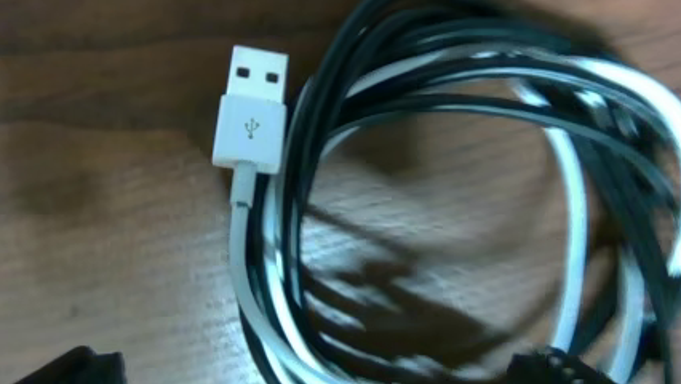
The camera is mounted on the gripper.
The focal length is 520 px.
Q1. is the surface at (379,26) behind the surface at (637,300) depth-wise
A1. No

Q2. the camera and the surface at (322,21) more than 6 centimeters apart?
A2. Yes

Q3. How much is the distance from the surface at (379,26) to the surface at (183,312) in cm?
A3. 8.5 centimeters

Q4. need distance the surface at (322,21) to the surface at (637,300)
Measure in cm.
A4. 10.9 centimeters

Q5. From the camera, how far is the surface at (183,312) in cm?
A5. 13.2 centimeters

